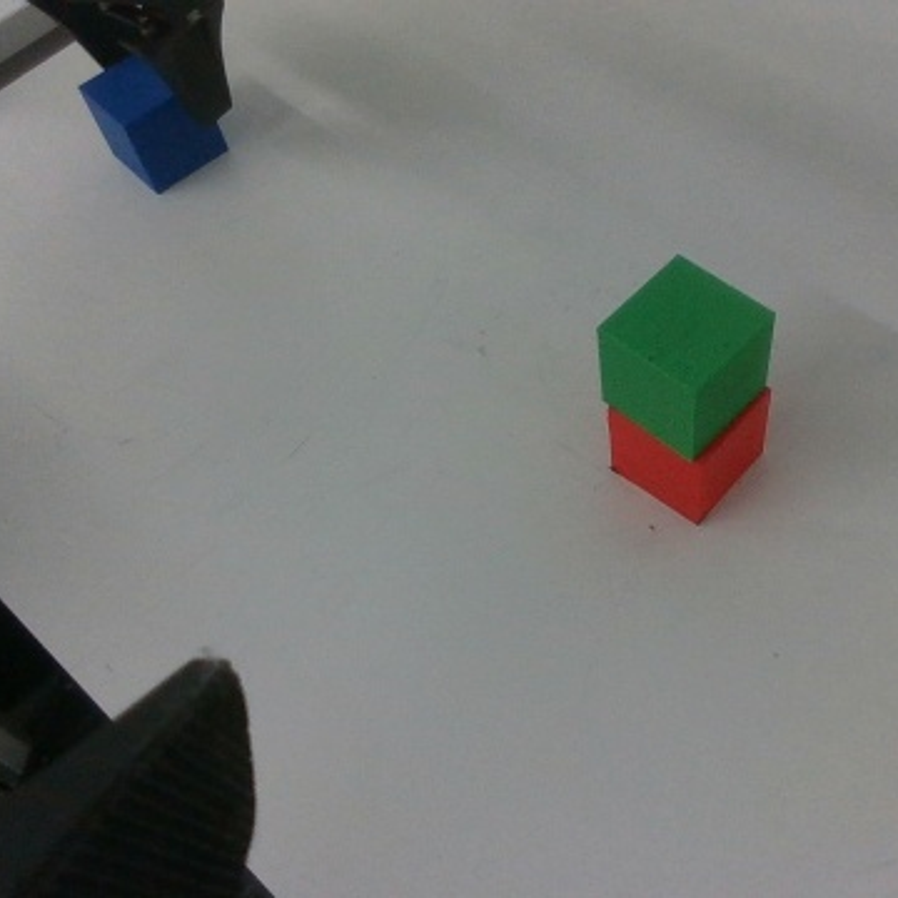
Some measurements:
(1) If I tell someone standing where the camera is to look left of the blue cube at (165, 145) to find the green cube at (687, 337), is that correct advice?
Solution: no
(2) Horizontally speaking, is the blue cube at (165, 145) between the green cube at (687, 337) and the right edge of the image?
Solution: no
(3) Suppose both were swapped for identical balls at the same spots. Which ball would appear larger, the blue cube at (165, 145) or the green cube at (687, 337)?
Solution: the green cube
